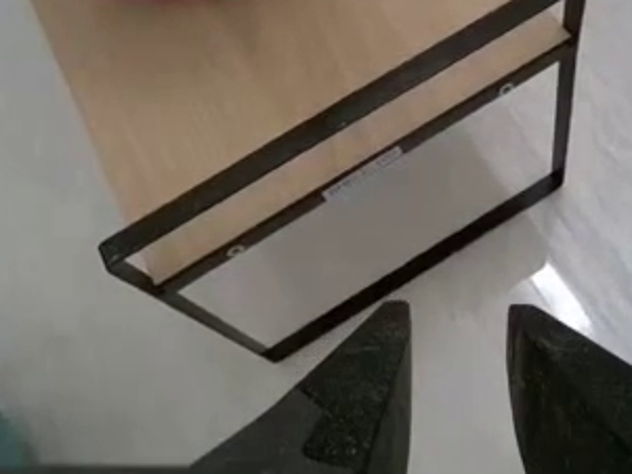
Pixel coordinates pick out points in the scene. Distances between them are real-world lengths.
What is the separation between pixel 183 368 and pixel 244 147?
0.20 meters

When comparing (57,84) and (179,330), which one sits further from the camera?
(57,84)

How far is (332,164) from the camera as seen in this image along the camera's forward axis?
269mm

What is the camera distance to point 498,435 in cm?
36.2

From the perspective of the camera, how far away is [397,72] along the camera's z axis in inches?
9.92

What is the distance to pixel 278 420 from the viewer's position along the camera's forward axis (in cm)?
7.0

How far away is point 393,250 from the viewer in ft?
1.36

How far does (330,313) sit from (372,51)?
179 millimetres

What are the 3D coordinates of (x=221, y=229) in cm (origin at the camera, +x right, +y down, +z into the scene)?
(-3.6, -0.3, 27.3)

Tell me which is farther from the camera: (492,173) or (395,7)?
(492,173)

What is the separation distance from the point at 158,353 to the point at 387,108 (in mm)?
246

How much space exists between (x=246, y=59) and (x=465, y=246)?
0.18 m

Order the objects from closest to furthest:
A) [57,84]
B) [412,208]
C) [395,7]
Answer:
[395,7] < [412,208] < [57,84]

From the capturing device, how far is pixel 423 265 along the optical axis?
1.343ft

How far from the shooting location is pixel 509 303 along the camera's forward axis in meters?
0.39

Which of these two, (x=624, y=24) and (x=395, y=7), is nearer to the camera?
(x=395, y=7)

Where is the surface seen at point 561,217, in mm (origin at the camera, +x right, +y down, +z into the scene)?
(149, -12, 395)

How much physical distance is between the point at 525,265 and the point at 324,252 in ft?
0.41

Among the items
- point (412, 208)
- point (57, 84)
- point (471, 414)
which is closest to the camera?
point (471, 414)

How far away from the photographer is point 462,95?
265 millimetres

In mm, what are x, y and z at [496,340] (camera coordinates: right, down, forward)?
(104, 59, 380)

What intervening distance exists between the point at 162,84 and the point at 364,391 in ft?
0.83

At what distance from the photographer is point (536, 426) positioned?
87 mm
